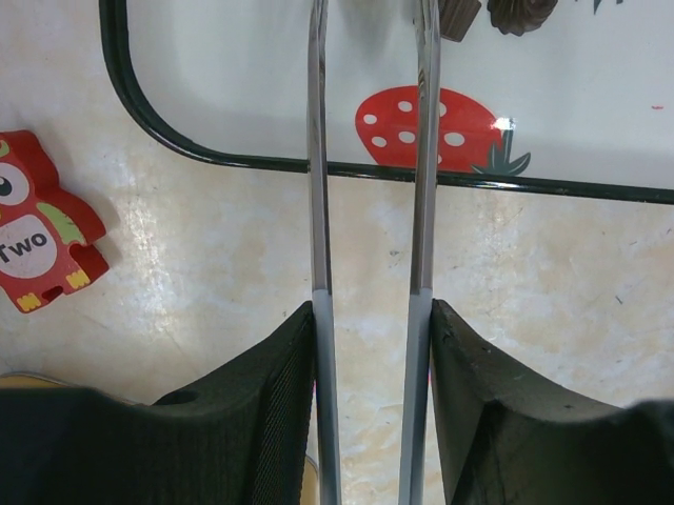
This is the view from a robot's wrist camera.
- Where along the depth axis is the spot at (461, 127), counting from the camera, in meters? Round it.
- Around 0.20 meters
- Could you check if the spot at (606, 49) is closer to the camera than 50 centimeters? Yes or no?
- Yes
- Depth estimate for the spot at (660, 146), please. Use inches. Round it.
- Around 8 inches
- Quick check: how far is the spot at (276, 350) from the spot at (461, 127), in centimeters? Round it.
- Around 15 centimeters
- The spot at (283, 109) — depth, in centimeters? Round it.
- Around 20 centimeters
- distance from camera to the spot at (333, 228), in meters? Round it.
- Around 0.22 meters
